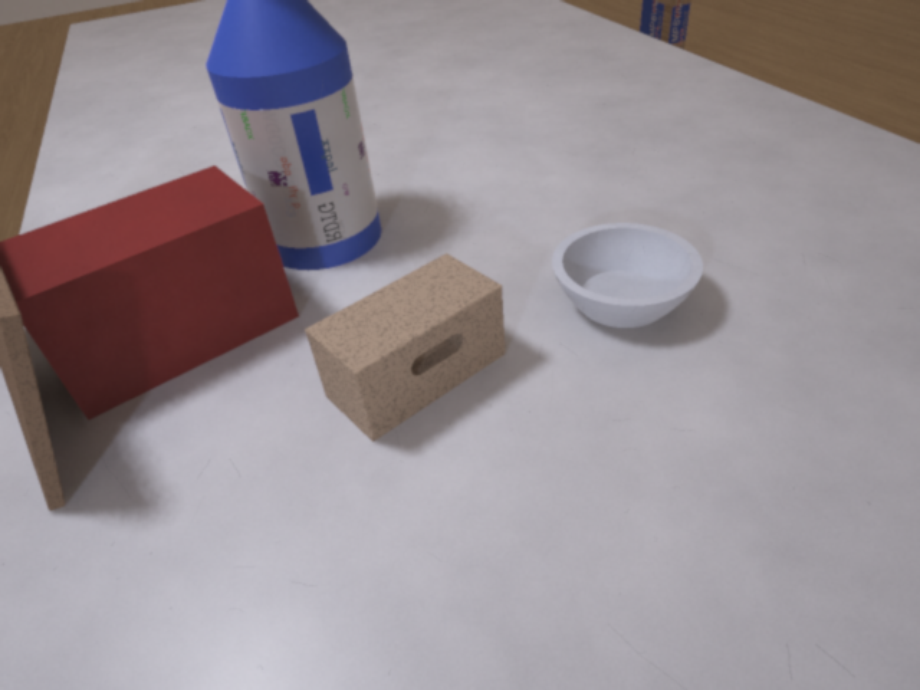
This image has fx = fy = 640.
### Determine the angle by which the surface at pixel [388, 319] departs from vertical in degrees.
90

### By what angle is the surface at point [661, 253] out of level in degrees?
64

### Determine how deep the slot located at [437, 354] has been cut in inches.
0.3

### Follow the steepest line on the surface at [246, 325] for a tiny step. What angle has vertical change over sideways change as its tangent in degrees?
90

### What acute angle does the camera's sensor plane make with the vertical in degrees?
41

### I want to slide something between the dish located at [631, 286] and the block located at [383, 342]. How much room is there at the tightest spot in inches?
1.3

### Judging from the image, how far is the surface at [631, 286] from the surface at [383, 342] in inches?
5.4

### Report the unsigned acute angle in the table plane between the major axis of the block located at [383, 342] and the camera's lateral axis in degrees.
41

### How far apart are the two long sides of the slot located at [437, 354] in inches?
0.4

